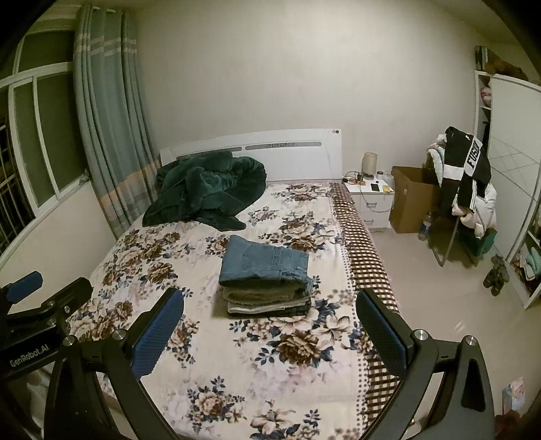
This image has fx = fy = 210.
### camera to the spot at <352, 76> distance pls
about 179.0 cm

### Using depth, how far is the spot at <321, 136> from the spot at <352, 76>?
about 87.9 cm

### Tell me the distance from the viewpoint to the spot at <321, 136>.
about 222.2 cm

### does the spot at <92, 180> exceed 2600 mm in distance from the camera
no

